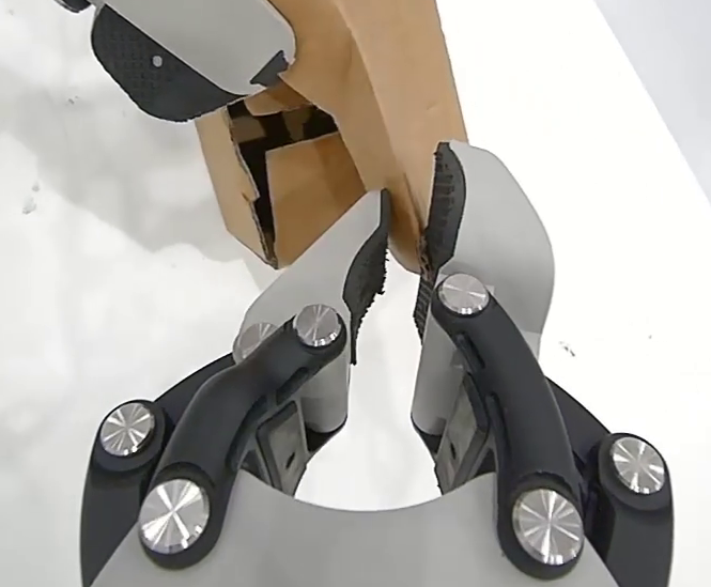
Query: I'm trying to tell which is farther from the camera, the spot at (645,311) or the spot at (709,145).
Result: the spot at (709,145)
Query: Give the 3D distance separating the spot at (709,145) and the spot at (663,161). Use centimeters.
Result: 117 cm
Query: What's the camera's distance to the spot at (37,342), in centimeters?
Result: 22 cm
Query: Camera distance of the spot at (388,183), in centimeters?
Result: 13 cm
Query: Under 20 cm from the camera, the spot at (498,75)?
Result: nope
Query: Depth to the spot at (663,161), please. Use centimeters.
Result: 31 cm
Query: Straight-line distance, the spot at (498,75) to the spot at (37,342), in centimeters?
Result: 26 cm
